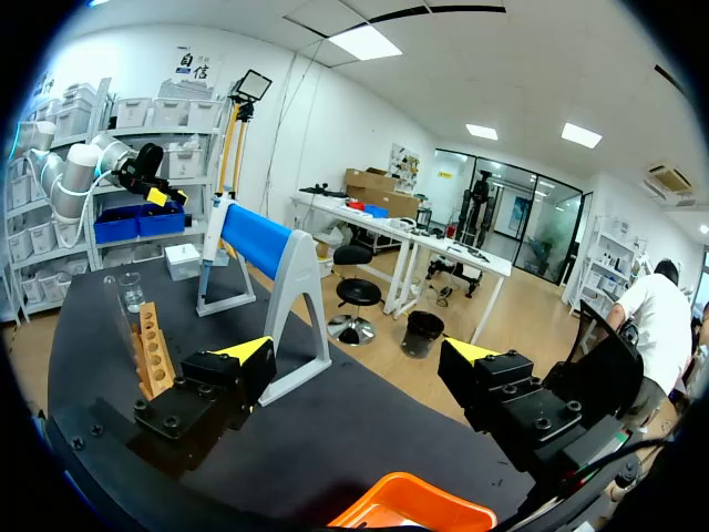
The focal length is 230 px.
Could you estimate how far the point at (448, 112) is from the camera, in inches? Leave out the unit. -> 130.6
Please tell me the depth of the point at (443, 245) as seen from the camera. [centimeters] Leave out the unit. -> 167.8
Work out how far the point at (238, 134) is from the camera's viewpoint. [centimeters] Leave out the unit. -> 193.6
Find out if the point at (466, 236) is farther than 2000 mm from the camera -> Yes.
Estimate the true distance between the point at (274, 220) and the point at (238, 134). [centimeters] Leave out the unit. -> 119.7
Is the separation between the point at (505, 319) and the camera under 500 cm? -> Yes.
